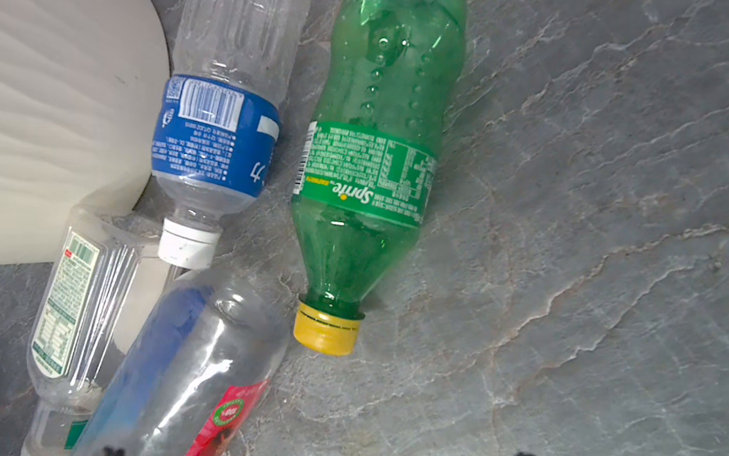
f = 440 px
Query: How far is the spot at x=354, y=377 from where the picture was taken?
(A) 24 cm (B) 37 cm (C) 58 cm
Result: (A) 24 cm
Query: Which lies at the greater depth: the spot at x=136, y=196 or the spot at x=508, y=256?
(A) the spot at x=136, y=196 (B) the spot at x=508, y=256
Result: (A) the spot at x=136, y=196
Query: How far does the spot at x=193, y=171 sit from the spot at x=508, y=256?
(A) 16 cm (B) 7 cm
Result: (A) 16 cm
Query: From the camera's viewpoint, is the spot at x=131, y=162 closer in than the spot at x=193, y=171?
(A) Yes (B) No
Result: (B) No
